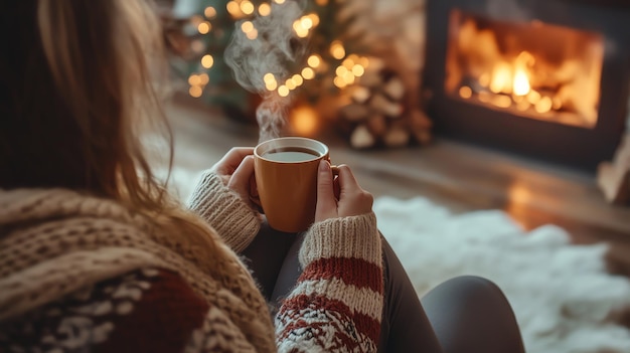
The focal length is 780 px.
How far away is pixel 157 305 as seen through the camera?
0.67 metres

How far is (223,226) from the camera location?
3.61 feet

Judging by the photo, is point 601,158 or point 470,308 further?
point 601,158

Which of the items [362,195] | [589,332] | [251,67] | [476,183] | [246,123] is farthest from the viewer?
[246,123]

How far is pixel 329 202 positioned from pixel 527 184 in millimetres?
1614

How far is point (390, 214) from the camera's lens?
2324mm

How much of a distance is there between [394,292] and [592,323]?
0.94 metres

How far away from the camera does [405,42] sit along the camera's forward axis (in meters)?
2.86

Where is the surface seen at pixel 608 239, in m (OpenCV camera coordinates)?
(0.82, 0.18, 2.19)

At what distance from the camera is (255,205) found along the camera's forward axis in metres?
1.17

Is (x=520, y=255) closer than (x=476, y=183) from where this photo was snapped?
Yes

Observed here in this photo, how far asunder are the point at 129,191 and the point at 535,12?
2.02 meters

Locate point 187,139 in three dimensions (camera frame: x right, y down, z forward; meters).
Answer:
(-0.48, -0.14, 2.93)

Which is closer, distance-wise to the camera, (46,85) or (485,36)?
(46,85)

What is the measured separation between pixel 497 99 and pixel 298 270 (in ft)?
6.01

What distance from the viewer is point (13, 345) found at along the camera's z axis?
25.5 inches

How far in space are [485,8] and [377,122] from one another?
1.76 feet

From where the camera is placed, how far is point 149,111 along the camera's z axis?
2.45ft

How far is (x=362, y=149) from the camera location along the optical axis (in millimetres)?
2816

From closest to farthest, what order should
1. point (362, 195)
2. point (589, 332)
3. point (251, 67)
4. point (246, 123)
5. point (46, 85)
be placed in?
point (46, 85) < point (362, 195) < point (589, 332) < point (251, 67) < point (246, 123)

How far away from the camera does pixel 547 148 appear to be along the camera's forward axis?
2621mm

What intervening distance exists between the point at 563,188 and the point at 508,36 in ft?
1.85

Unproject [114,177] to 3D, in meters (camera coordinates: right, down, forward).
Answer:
(-0.19, 0.00, 0.73)
